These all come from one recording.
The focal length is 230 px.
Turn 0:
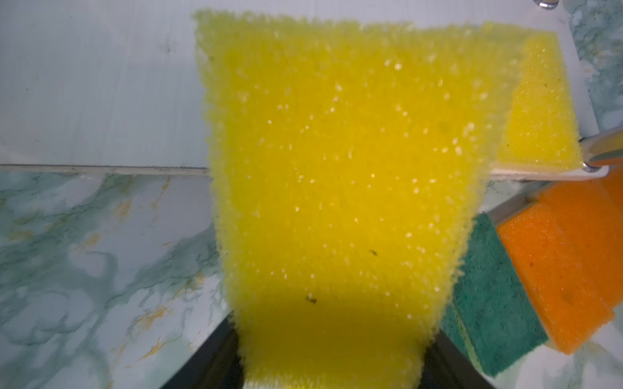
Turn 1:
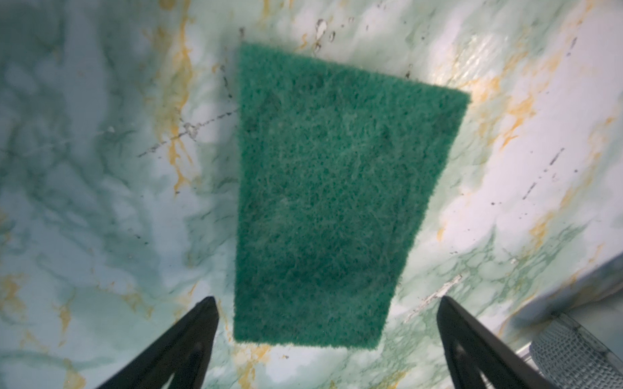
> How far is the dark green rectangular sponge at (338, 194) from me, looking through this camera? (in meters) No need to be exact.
0.08 meters
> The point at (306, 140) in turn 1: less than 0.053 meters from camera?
no
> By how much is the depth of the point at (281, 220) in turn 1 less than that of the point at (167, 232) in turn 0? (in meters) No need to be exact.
0.13 meters
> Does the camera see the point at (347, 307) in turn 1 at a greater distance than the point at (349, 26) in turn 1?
yes
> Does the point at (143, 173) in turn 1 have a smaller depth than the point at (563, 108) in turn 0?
yes
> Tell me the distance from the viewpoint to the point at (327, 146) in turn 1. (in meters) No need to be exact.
0.07 meters
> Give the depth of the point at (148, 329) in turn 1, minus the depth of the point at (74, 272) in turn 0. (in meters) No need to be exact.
-0.07 meters
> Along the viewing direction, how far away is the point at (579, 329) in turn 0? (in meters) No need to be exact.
0.20 meters
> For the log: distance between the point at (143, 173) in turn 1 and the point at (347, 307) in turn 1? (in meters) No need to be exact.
0.10 meters
